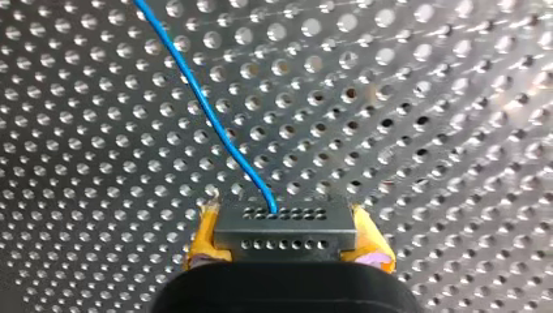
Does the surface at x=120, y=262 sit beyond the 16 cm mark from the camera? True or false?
True.

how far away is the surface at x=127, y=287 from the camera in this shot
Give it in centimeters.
33.6

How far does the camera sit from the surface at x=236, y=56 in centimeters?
23.8

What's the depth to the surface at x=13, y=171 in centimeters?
31.3

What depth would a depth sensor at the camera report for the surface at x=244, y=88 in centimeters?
24.4

